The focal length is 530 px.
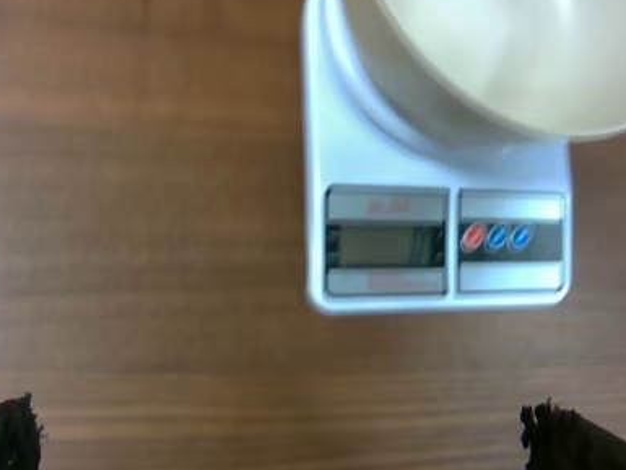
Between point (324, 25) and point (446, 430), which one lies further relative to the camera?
point (446, 430)

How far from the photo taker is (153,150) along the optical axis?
0.261 metres

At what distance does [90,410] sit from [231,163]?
13.7 cm

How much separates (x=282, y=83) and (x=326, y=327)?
13.2 cm

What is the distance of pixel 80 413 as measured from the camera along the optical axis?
23.6 centimetres

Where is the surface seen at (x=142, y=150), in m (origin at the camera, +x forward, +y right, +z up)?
(0.260, -0.085, 0.042)

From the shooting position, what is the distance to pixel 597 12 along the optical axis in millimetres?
272

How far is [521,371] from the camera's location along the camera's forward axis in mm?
303

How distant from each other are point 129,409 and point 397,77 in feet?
0.624

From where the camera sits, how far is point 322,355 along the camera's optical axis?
10.70 inches

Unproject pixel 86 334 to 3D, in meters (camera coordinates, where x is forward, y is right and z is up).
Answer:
(0.242, -0.106, -0.046)

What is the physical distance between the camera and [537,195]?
11.56 inches

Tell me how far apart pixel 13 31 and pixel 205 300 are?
0.523 feet

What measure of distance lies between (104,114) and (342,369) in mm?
176

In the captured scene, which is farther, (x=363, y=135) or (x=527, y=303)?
(x=527, y=303)

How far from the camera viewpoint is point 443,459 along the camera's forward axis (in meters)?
0.283

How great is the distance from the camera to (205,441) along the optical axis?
0.821ft

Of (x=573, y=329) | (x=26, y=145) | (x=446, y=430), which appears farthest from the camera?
(x=573, y=329)

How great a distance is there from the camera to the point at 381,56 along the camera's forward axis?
0.213m

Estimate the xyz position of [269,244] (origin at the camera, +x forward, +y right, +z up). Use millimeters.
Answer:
(272, -23, -5)

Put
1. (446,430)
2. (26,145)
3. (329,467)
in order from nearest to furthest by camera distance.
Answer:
(26,145) < (329,467) < (446,430)

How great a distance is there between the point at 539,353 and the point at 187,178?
22.2 centimetres
